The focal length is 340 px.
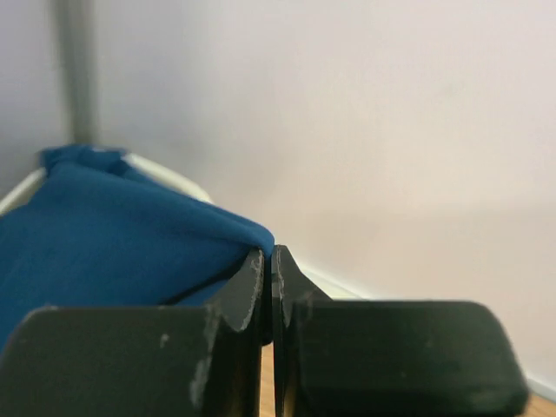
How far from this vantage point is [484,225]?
0.44 metres

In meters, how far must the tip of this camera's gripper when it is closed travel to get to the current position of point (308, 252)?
0.44

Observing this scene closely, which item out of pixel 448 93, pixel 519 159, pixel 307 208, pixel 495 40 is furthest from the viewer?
pixel 307 208

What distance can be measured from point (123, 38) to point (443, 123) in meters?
0.37

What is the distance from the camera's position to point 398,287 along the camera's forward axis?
0.58 m

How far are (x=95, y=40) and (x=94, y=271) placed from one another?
0.32m

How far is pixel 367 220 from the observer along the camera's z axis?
1.602 ft

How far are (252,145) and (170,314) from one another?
43.1 cm

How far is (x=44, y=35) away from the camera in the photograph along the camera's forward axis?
1.177ft

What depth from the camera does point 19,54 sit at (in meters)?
0.34

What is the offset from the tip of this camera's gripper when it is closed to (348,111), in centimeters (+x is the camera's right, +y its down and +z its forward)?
(8.1, -12.8, 23.0)

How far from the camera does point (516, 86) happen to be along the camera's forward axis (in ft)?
1.03

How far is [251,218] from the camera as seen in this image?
1.836 feet

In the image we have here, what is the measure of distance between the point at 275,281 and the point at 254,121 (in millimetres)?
351

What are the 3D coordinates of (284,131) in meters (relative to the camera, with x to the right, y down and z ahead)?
(0.007, -0.097, 0.423)

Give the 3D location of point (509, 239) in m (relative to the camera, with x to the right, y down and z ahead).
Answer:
(0.302, 0.038, 0.441)

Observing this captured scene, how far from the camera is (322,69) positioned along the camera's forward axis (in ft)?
1.16

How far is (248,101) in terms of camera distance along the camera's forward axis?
40.7 centimetres

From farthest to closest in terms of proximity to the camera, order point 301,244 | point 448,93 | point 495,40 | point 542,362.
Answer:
point 542,362 → point 301,244 → point 448,93 → point 495,40

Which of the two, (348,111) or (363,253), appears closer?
(348,111)

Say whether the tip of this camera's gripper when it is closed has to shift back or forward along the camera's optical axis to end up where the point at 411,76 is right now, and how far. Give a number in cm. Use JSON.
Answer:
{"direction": "forward", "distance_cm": 18.6}

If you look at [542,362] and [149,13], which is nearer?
[149,13]

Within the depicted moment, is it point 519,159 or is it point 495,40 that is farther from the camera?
point 519,159

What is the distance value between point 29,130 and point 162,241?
1.076 ft

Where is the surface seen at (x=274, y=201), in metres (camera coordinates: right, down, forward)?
(-0.007, -0.013, 0.517)

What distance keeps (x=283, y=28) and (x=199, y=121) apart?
0.17 meters

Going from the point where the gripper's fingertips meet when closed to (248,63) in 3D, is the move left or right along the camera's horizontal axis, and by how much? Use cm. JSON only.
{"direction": "left", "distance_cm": 3.0}
